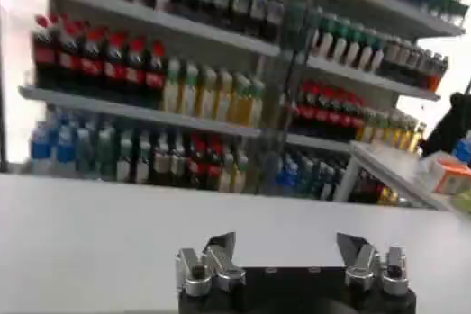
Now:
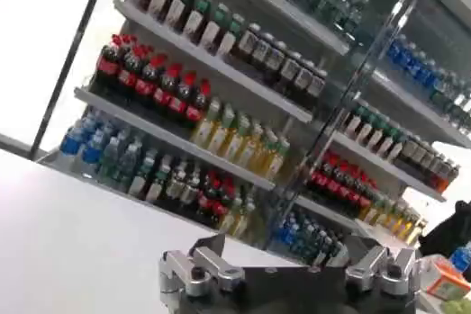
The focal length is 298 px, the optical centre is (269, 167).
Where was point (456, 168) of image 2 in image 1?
[444, 61]
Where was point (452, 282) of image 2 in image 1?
[458, 174]
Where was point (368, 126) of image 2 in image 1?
[342, 41]
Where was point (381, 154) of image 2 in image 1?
[363, 68]
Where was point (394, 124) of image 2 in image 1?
[369, 31]
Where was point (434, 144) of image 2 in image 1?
[417, 41]
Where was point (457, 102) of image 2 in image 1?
out of view
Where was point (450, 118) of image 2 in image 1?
[429, 7]
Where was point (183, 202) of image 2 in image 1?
[174, 174]
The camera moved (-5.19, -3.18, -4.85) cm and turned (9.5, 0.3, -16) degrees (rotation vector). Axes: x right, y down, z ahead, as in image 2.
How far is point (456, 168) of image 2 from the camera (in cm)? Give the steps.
Same point in image 1: (444, 61)
Lens distortion: small
With the camera's turn undone = (444, 61) rotated by (-9.5, -0.3, 16) degrees = (452, 163)
Shift in y = 163 - 168 = -5 px, too small to triangulate
Depth by eye ≈ 167.0 cm
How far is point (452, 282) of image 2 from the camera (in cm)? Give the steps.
Same point in image 1: (458, 174)
Lens distortion: small
With the camera's turn undone = (458, 174) rotated by (-9.5, -0.3, 16) degrees = (445, 277)
Shift in x = 445 - 452 = -7 px, too small to triangulate
Depth by eye ≈ 99.2 cm
